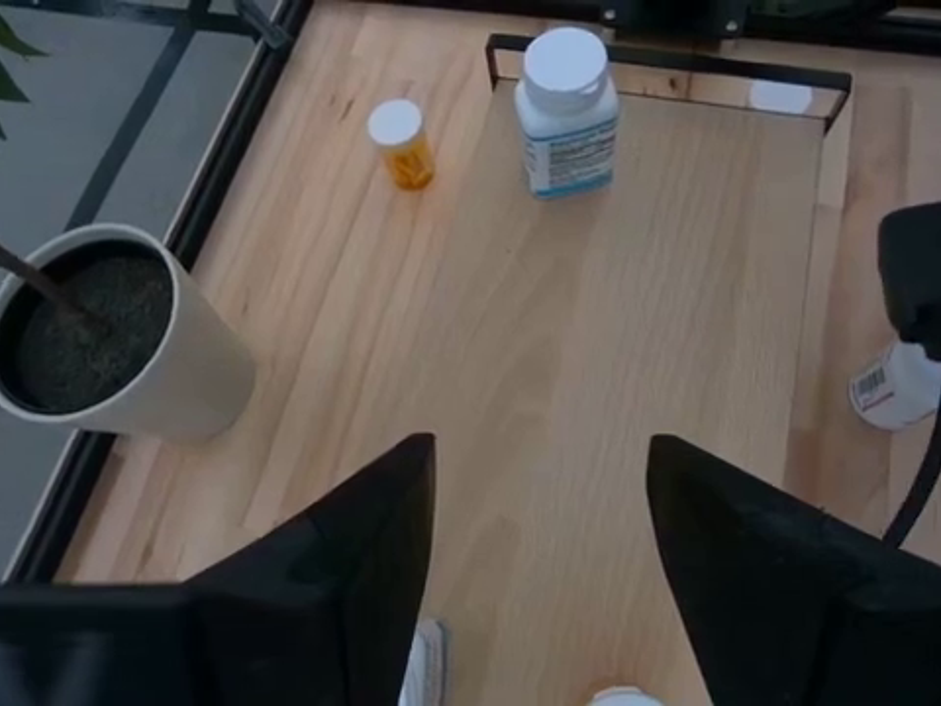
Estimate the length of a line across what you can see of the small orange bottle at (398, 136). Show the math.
Real size ≈ 7.2 cm
Endpoints: (389, 100), (411, 188)
Size in the image = sqrt((411 - 389)^2 + (188 - 100)^2) = 91 px
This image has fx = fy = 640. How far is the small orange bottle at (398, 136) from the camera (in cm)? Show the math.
Distance from the camera = focal length * real size / size in the image = 640 * 7.2 / 91 = 50.6 cm
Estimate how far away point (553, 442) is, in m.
0.316
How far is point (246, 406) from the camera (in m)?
0.504
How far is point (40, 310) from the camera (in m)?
0.417
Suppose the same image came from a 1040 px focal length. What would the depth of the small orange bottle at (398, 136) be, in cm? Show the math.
Distance from the camera = focal length * real size / size in the image = 1040 * 7.2 / 91 = 82.3 cm
